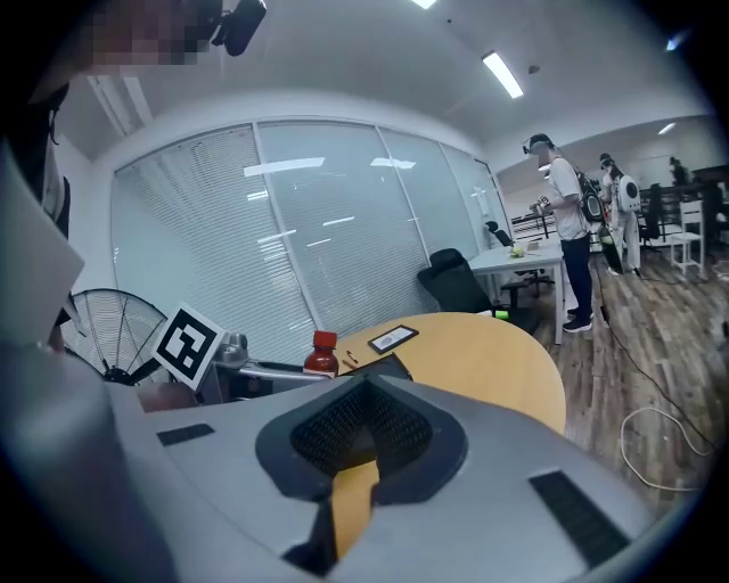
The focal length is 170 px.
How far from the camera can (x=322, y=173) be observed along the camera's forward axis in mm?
1041

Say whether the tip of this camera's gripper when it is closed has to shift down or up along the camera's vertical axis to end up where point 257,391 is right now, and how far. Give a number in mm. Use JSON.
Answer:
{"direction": "down", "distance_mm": 43}

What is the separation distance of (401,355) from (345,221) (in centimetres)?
90.9

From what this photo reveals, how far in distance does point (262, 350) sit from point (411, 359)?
0.787 metres

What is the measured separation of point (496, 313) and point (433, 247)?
78.3cm

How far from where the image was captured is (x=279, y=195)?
91.0cm

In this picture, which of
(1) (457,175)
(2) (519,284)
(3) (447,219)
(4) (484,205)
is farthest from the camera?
(4) (484,205)

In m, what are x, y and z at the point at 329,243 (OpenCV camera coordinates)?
(-0.231, -0.303, 1.055)

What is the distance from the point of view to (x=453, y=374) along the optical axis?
1.398 ft

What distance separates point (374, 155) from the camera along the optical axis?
1.248 meters

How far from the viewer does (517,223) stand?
299.0cm

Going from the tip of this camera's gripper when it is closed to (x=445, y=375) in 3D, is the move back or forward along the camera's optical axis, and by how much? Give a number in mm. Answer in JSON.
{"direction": "forward", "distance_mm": 330}

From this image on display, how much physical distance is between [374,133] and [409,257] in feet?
4.003

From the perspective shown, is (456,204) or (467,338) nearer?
(467,338)

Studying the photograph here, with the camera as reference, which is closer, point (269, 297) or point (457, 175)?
point (269, 297)

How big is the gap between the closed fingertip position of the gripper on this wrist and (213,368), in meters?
0.133

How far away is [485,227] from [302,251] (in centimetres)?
245.9

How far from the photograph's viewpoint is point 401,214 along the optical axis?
134.3cm

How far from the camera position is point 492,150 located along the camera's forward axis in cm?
235.1

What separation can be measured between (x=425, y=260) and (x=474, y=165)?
230.1cm

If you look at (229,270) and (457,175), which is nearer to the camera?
(229,270)

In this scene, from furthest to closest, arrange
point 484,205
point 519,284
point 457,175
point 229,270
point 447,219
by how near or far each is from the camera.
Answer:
point 484,205 → point 457,175 → point 447,219 → point 519,284 → point 229,270

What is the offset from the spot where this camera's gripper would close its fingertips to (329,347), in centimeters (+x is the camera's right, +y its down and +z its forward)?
(-3.8, 1.7, 9.8)

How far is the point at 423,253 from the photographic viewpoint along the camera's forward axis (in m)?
1.438

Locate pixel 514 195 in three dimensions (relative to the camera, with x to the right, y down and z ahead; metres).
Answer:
(3.441, -2.232, 2.971)

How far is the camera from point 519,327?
82.4 centimetres

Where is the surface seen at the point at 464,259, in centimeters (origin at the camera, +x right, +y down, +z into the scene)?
(83.7, -27.4, 135.1)
